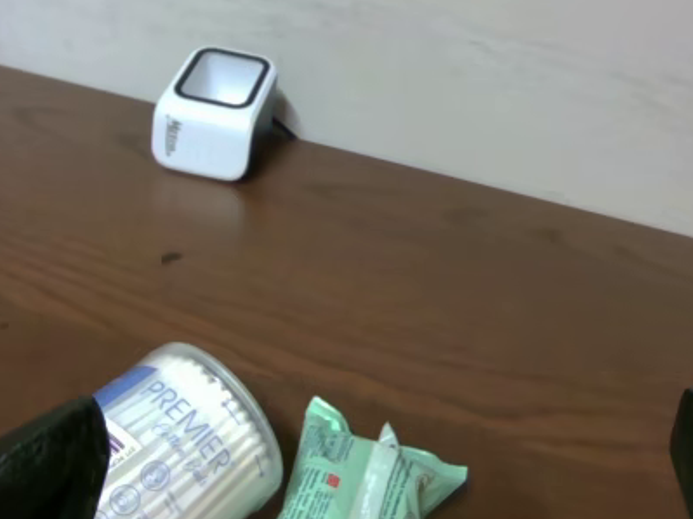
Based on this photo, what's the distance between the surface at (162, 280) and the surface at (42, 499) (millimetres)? 315 mm
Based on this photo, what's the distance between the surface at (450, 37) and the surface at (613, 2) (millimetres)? 149 mm
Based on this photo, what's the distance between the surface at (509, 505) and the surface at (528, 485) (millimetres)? 19 mm
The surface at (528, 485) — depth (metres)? 0.295 m
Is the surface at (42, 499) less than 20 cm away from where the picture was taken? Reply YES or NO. YES
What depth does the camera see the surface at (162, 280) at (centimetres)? 38.7 cm
